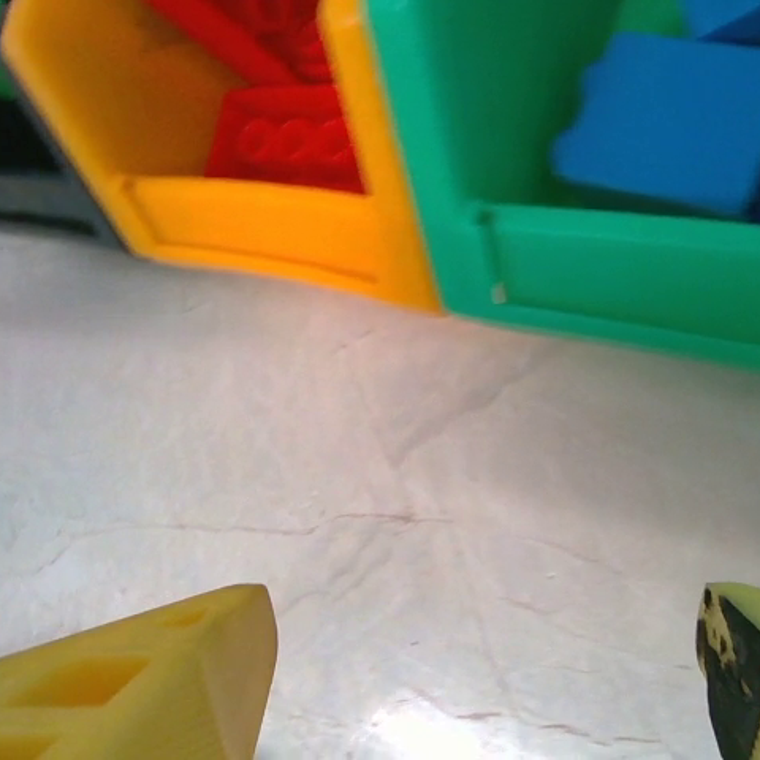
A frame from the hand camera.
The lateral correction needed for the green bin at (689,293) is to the right.
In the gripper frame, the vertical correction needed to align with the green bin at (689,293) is 4 cm up.
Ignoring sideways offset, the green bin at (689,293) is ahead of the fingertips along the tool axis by 4 cm.
